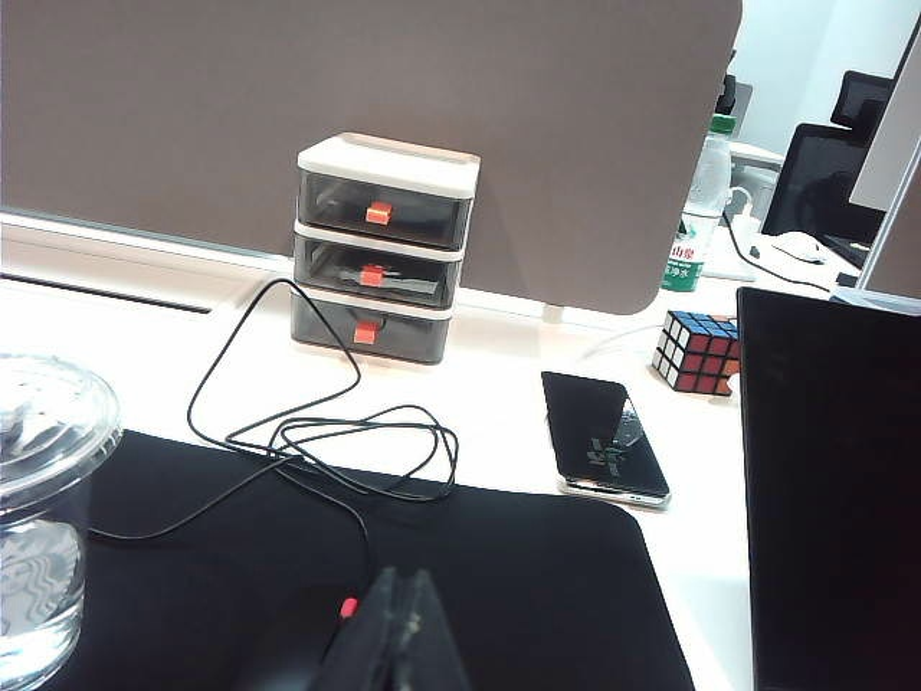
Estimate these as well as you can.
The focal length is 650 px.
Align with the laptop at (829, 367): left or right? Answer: right
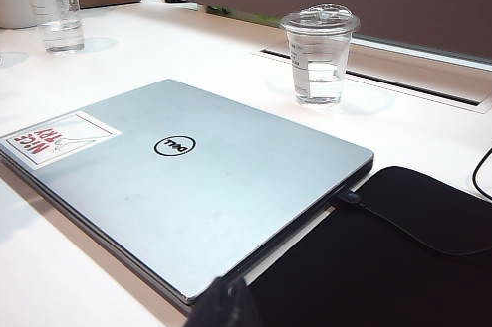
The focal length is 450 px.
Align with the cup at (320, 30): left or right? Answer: right
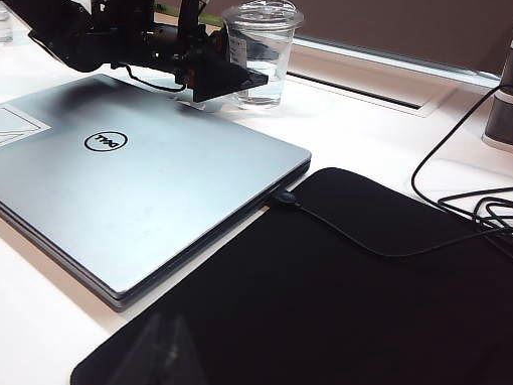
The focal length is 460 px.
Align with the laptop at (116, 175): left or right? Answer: left
